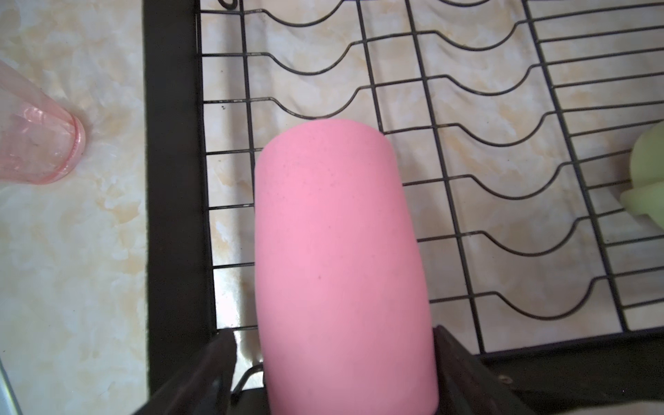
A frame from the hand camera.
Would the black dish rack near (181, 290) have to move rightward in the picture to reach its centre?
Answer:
yes
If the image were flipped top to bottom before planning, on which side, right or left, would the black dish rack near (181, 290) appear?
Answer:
left
